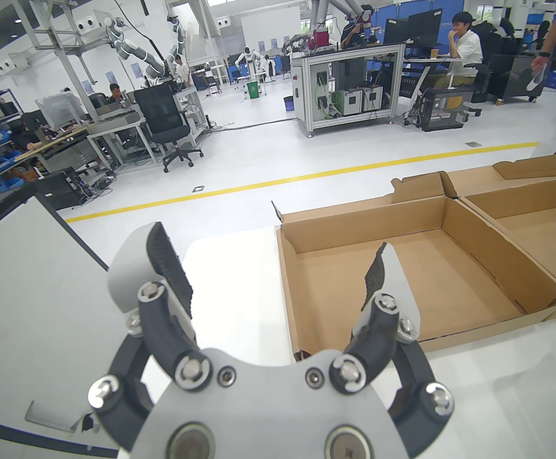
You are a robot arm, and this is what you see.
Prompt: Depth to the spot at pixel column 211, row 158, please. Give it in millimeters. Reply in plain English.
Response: Relative to the camera, the spot at pixel column 211, row 158 sits at a depth of 3004 millimeters.

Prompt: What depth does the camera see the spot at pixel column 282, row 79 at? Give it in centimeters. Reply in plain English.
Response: The z-distance from the camera to the spot at pixel column 282, row 79 is 576 centimeters.

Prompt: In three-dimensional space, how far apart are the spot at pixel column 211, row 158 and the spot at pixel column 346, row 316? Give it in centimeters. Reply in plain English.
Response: In the real scene, the spot at pixel column 211, row 158 and the spot at pixel column 346, row 316 are separated by 312 centimeters, point to point.

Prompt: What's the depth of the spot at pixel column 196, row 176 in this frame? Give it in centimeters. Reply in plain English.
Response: Seen from the camera, the spot at pixel column 196, row 176 lies at a depth of 261 centimeters.

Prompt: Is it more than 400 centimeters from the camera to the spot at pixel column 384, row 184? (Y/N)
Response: N.

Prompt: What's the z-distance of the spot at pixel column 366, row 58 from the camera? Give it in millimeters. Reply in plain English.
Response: The distance from the camera to the spot at pixel column 366, row 58 is 2812 millimeters.

